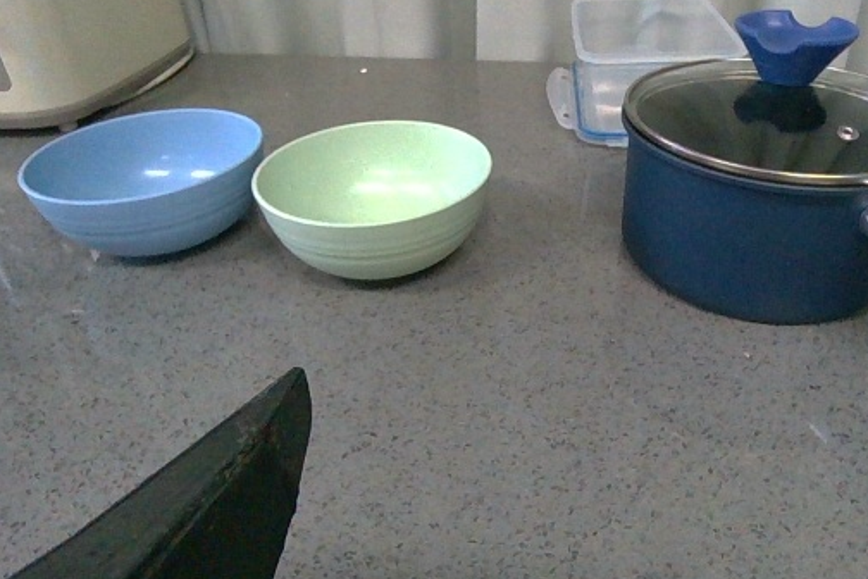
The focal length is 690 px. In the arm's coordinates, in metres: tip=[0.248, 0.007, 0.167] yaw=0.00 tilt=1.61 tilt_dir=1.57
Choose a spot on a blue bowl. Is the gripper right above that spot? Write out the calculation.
Blue bowl: pixel (83, 181)
Spot straight below the gripper: below the image
Offset right in the image ≈ -0.284 m
Offset up in the image ≈ 0.308 m
Image right, in the arm's axes = (cos(yaw), sin(yaw)) = (cos(0.00), sin(0.00)) = (1.000, 0.000)
Image up, in the arm's axes = (-sin(yaw), cos(yaw)) = (0.000, 1.000)
Move = offset right · image right + offset up · image up = -0.284 · (1.000, 0.000) + 0.308 · (0.000, 1.000) = (-0.284, 0.308) m
New position = tip + move = (0.248, 0.007) + (-0.284, 0.308) = (-0.036, 0.315) m
Distance to move = √((-0.284)² + 0.308²) = 0.419 m
Lined up (within 0.02 m)? 0.419 ≥ 0.02, so no
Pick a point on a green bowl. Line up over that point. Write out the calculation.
Green bowl: pixel (371, 200)
Spot straight below the gripper: below the image
Offset right in the image ≈ -0.109 m
Offset up in the image ≈ 0.319 m
Image right, in the arm's axes = (cos(yaw), sin(yaw)) = (cos(0.00), sin(0.00)) = (1.000, 0.000)
Image up, in the arm's axes = (-sin(yaw), cos(yaw)) = (0.000, 1.000)
Move = offset right · image right + offset up · image up = -0.109 · (1.000, 0.000) + 0.319 · (0.000, 1.000) = (-0.109, 0.319) m
New position = tip + move = (0.248, 0.007) + (-0.109, 0.319) = (0.139, 0.326) m
Distance to move = √((-0.109)² + 0.319²) = 0.337 m
Already lined up (within 0.02 m)? 0.337 ≥ 0.02, so no
